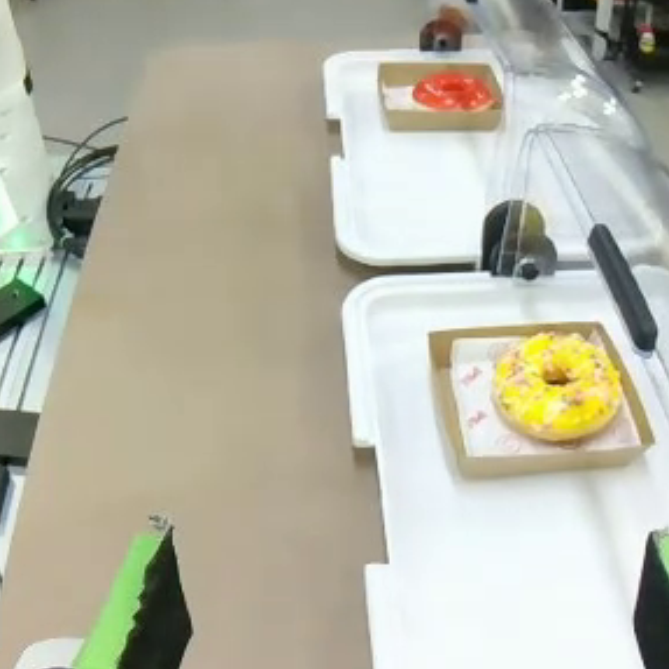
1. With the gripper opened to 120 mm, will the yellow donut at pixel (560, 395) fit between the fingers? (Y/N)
Y
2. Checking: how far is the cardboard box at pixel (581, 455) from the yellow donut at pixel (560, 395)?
~49 mm
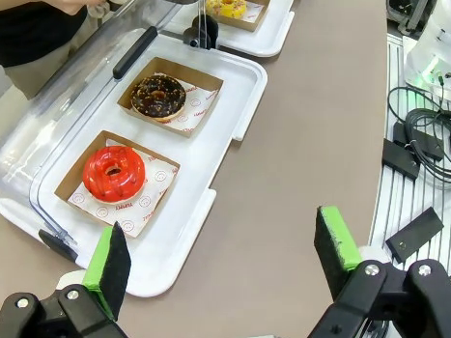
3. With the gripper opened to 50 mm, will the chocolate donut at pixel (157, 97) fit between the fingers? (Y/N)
N
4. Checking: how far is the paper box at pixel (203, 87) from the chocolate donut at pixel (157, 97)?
~89 mm
